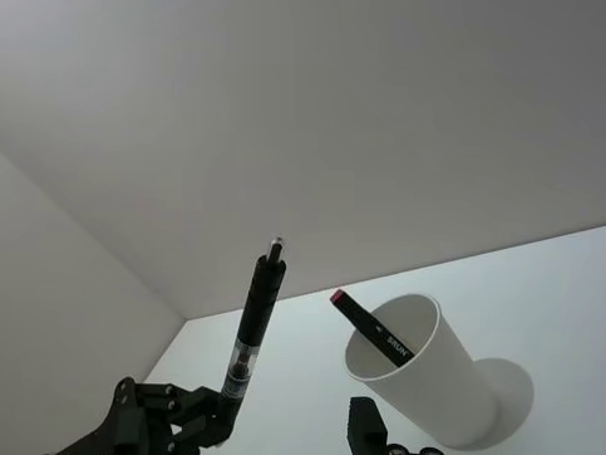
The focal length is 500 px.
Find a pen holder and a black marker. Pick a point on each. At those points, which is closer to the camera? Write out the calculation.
Pen holder: pixel (441, 391), depth ≈ 36.6 cm
Black marker: pixel (368, 324), depth ≈ 41.5 cm
Compare the depths: 36.6 < 41.5
Answer: pen holder
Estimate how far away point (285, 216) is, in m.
0.70
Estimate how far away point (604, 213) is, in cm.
45.8
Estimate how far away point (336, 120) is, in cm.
53.8
